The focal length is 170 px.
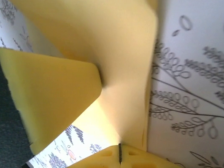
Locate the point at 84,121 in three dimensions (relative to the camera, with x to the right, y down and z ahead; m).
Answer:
(-0.018, 0.024, 0.108)

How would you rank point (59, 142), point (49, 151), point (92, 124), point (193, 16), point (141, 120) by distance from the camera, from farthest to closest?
point (49, 151)
point (59, 142)
point (92, 124)
point (141, 120)
point (193, 16)

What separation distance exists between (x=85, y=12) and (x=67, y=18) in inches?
0.52

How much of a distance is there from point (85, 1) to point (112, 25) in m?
0.02

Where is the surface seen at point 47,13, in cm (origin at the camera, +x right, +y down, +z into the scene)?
(-3.4, -3.7, 8.9)

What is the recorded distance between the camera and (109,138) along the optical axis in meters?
0.10

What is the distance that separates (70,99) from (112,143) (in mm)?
48

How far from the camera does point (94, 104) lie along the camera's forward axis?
9.3 centimetres

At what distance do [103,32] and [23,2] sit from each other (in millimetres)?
61

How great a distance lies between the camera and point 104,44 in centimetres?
7.1

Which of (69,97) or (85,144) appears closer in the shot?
(69,97)

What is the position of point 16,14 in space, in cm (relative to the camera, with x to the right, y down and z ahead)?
(-6.5, -4.7, 11.6)

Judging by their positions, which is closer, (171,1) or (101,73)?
(171,1)

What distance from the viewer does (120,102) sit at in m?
0.08

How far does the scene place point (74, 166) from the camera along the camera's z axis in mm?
66

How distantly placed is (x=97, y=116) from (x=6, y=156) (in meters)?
0.05

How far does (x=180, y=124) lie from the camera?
0.201 feet

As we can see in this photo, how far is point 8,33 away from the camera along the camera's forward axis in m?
0.14

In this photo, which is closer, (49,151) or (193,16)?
(193,16)

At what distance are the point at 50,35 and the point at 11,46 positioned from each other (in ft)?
0.23

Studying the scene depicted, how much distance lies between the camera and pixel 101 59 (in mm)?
76

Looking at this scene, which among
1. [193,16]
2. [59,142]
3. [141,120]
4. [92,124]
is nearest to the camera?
[193,16]

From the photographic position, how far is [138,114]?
7.4 cm
